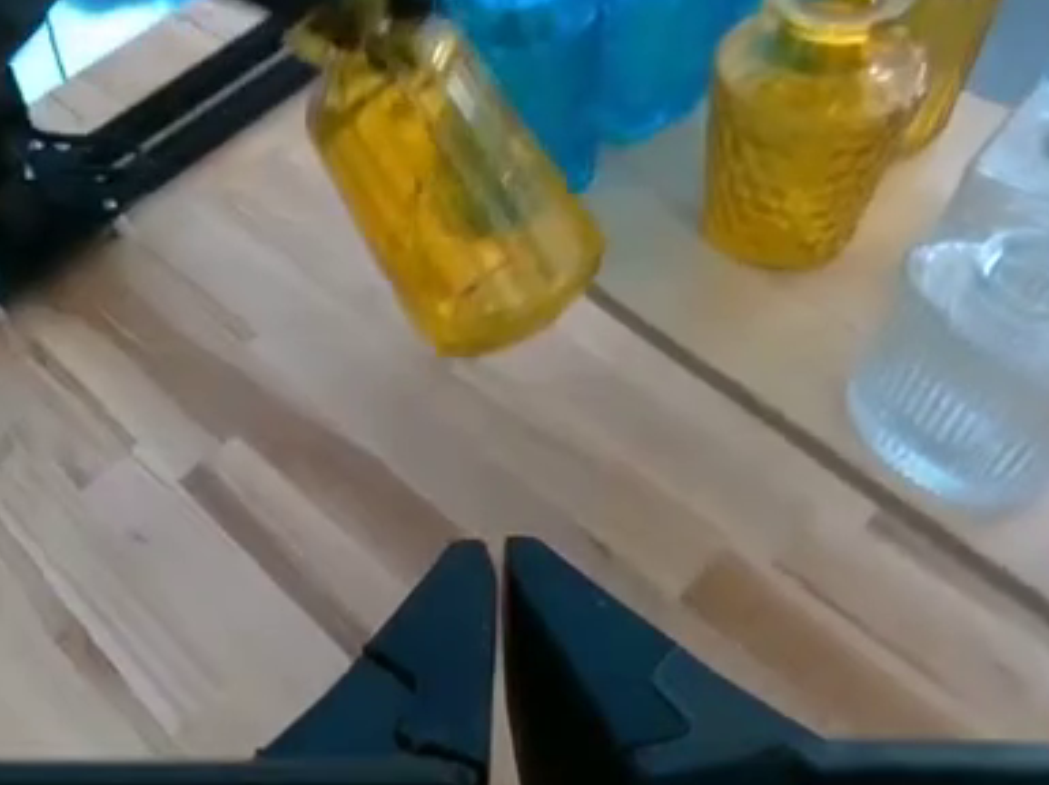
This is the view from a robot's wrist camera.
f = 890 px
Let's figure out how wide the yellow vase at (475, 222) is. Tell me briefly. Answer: About 0.056 m.
